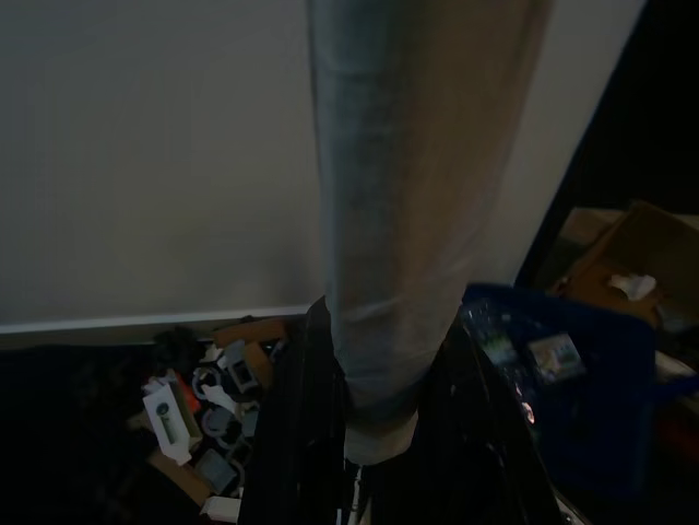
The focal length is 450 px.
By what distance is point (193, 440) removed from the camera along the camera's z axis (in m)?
0.897

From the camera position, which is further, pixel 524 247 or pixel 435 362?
pixel 524 247

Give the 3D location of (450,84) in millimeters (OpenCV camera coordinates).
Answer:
(14, -26, 66)

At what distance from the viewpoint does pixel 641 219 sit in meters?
0.962

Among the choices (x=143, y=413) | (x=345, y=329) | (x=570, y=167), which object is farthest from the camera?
(x=143, y=413)

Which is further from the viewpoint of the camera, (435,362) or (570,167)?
(570,167)

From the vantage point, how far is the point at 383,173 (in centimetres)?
7.5

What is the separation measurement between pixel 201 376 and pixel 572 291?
2.806ft

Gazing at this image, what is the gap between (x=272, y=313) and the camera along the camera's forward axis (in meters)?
1.003

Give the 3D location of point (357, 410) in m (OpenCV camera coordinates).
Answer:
(0.001, 0.026, 0.078)

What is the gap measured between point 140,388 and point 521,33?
107.9 cm

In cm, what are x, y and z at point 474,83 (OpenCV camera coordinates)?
(1.8, -2.7, 6.7)

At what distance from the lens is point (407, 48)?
61 millimetres

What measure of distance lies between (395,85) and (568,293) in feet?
3.395

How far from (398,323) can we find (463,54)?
0.129 ft

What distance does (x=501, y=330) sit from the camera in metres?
0.919

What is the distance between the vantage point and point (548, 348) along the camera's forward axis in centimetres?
88.1

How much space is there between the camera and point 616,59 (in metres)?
0.605

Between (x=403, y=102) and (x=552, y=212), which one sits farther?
(x=552, y=212)

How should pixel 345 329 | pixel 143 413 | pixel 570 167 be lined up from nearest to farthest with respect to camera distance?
1. pixel 345 329
2. pixel 570 167
3. pixel 143 413

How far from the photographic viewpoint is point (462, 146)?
74 millimetres

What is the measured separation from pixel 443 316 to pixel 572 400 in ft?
2.990

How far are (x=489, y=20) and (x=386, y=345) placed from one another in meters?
0.048
